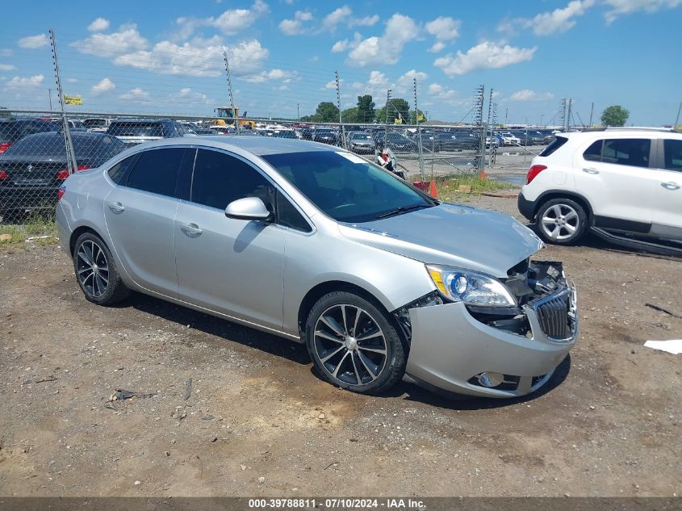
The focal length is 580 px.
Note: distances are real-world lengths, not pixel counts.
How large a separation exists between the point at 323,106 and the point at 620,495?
670 inches

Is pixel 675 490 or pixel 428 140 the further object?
pixel 428 140

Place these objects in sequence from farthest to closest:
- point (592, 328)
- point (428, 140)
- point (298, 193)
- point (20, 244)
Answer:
1. point (428, 140)
2. point (20, 244)
3. point (592, 328)
4. point (298, 193)

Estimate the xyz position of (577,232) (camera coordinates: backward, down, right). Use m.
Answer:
(-8.38, -0.33, 3.43)

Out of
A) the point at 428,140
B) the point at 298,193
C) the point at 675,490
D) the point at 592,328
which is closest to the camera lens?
the point at 675,490

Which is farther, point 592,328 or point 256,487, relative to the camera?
point 592,328

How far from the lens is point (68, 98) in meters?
9.43

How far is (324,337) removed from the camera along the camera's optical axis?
12.9 feet

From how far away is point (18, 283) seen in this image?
6500mm

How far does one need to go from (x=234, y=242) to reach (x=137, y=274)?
131 cm

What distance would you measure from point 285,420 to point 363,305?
2.84ft

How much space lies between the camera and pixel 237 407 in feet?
12.3

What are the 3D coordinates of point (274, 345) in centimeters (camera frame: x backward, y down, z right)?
(-479, 74, -55)

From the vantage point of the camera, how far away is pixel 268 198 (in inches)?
168

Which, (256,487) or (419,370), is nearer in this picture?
(256,487)

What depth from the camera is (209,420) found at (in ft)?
11.8

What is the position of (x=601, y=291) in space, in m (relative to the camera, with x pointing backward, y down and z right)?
(-6.28, 0.39, 2.83)

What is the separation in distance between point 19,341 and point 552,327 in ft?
13.9

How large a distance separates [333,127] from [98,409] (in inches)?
400

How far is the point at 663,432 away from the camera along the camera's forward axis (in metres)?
3.48

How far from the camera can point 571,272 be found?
278 inches

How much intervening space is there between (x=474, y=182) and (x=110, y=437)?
47.1ft

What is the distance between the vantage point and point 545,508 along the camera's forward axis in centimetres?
279
